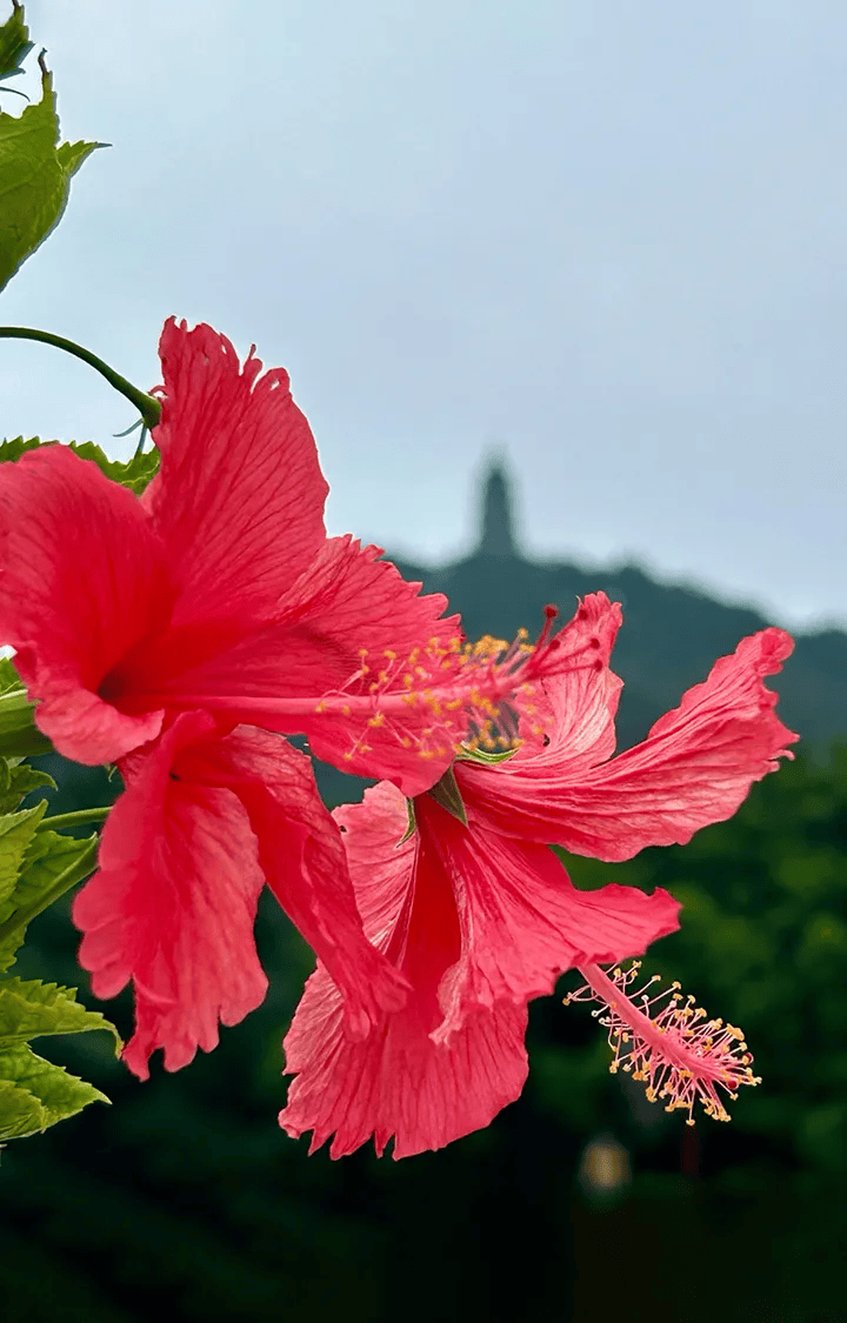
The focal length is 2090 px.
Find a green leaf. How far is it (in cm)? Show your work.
Location: (119, 469)
Opposite edges: (71, 447), (155, 475)
Size in the image = sqrt((155 - 71)^2 + (475 - 447)^2) = 89 px
Real size ≈ 1.7 cm
Distance from the camera = focal length * real size / size in the image = 2090 * 1.7 / 89 = 39.9 cm
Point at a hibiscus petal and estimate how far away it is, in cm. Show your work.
Location: (404, 1037)
Opposite edges: (391, 786), (401, 1156)
Size in the image = sqrt((401 - 391)^2 + (1156 - 786)^2) = 370 px
Real size ≈ 6.5 cm
Distance from the camera = focal length * real size / size in the image = 2090 * 6.5 / 370 = 36.7 cm
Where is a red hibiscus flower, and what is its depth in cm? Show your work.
Location: (529, 907)
Opposite edges: (331, 1153), (772, 628)
Size in the image = sqrt((772 - 331)^2 + (1153 - 628)^2) = 686 px
Real size ≈ 12.0 cm
Distance from the camera = focal length * real size / size in the image = 2090 * 12.0 / 686 = 36.6 cm
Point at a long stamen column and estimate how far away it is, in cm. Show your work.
Location: (667, 1041)
Opposite edges: (579, 967), (738, 1094)
Size in the image = sqrt((738 - 579)^2 + (1094 - 967)^2) = 203 px
Real size ≈ 3.8 cm
Distance from the camera = focal length * real size / size in the image = 2090 * 3.8 / 203 = 39.1 cm
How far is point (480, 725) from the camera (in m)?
0.365
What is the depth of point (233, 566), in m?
0.352
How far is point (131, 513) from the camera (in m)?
0.340
